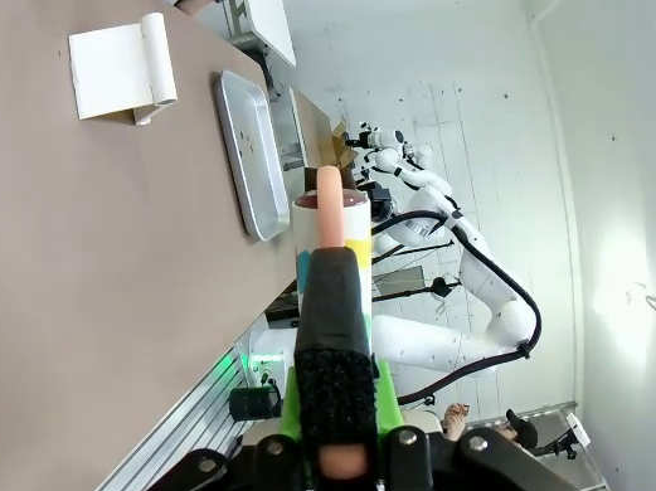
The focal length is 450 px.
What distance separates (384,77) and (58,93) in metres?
3.868

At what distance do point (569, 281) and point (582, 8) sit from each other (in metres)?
2.409

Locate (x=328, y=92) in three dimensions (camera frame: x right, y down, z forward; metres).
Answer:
(0.002, -1.425, 4.073)

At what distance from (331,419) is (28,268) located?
343 millimetres

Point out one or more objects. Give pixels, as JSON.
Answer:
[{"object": "bottle", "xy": [356, 229]}]

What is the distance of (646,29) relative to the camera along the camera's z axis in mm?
1803

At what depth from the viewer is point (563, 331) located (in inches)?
152.72

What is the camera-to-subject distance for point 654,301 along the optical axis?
237.2 cm

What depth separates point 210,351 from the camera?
654mm

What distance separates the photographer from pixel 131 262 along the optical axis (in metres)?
0.497

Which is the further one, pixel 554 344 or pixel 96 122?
pixel 554 344

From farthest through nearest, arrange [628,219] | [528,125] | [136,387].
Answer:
[528,125]
[628,219]
[136,387]

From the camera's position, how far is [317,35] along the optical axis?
3.979 m

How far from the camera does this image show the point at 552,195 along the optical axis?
3.712 meters

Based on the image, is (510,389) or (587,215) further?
(510,389)

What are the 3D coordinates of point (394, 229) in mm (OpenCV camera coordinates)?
(185, -45, 1253)

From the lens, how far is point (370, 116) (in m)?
4.030

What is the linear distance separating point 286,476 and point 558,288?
4.321 metres
